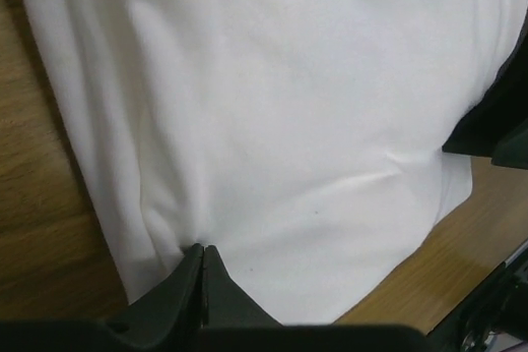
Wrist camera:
In the pointing direction, the distance still to close between the jaws and the white cloth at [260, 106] is 0.045 metres.
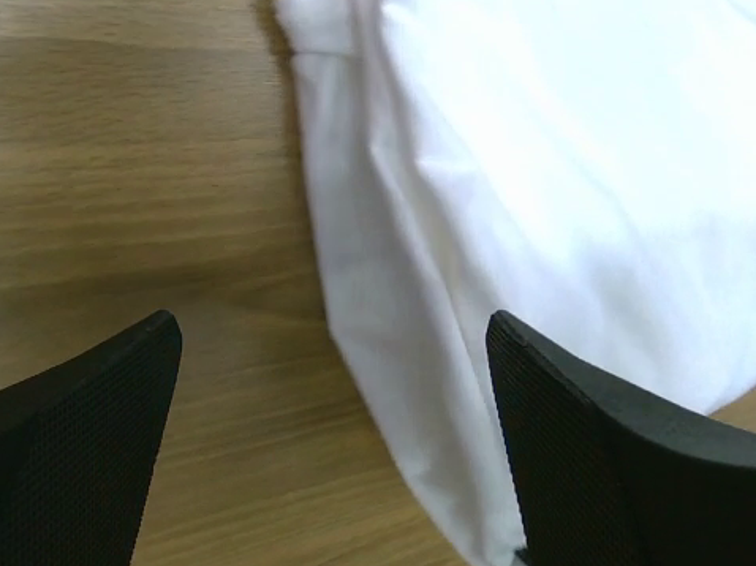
In the pointing direction, the distance still to close between the jaws and the white cloth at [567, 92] is 0.101 metres.
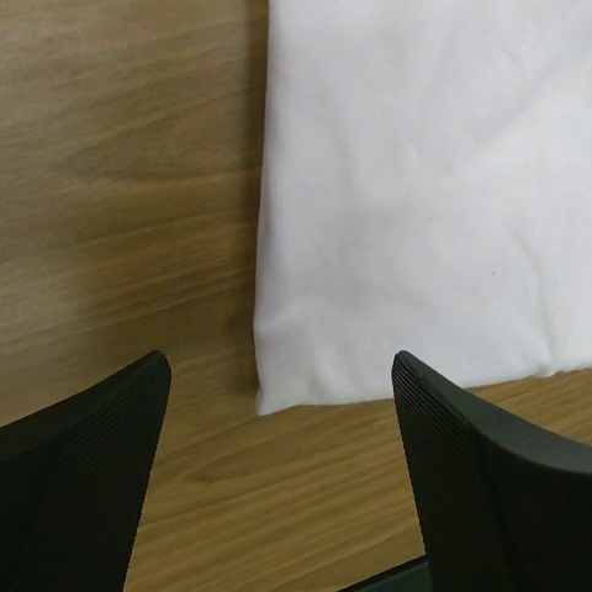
In the pointing direction, the distance still to close between the jaws and the white cloth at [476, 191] is 0.069 metres.
